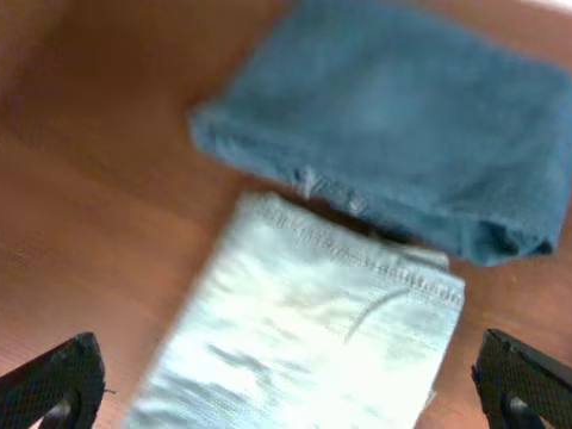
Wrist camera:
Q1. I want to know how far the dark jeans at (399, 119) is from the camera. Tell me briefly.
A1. Close to 35.8 cm.

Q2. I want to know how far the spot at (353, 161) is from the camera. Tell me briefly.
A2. Close to 33.9 cm.

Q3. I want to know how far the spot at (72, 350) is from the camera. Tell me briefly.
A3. Close to 8.4 cm.

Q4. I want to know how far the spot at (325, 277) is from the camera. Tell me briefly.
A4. Close to 32.0 cm.

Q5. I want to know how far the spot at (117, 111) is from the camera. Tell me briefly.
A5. Close to 42.1 cm.

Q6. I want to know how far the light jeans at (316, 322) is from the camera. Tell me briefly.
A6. Close to 31.2 cm.

